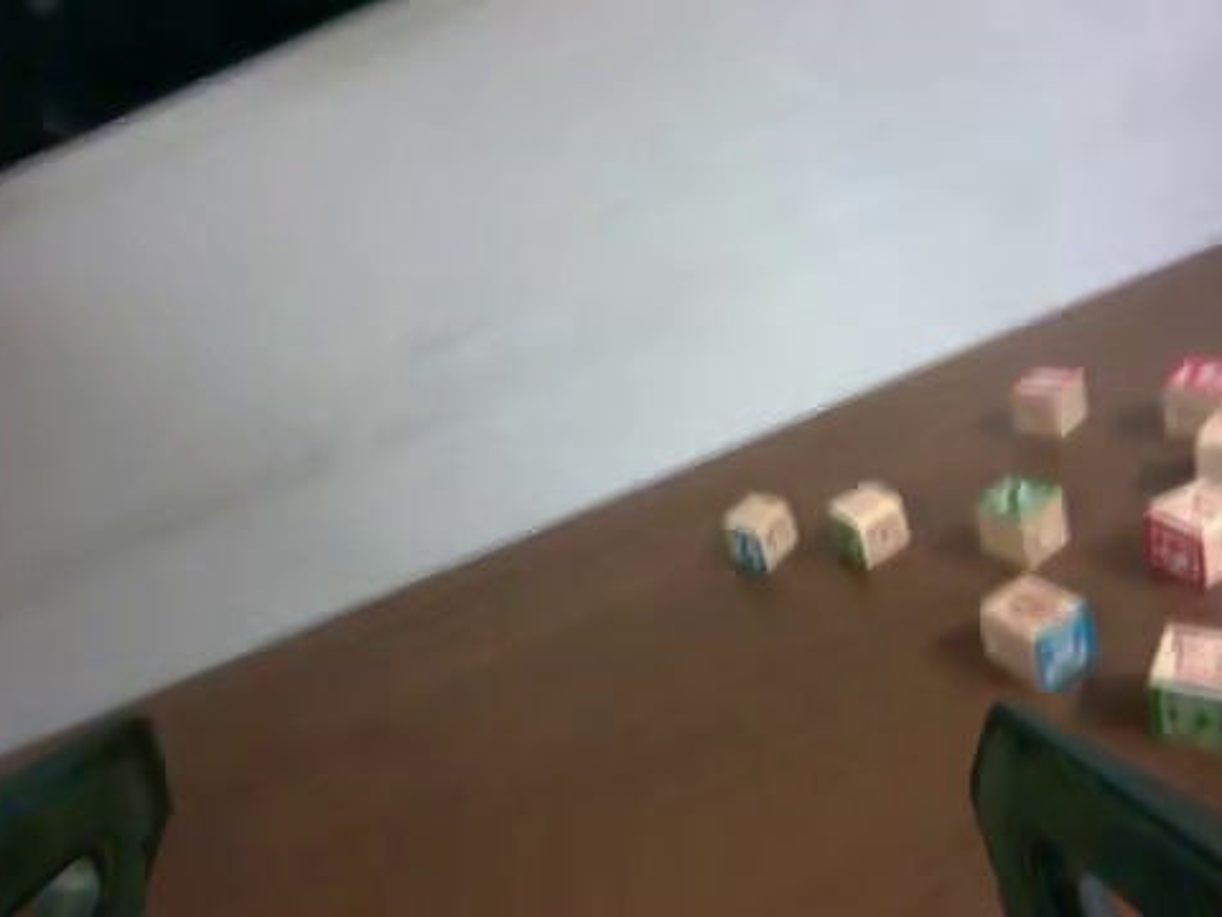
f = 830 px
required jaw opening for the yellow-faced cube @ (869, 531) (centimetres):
4
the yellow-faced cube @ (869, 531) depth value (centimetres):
46
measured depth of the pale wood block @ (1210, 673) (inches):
11
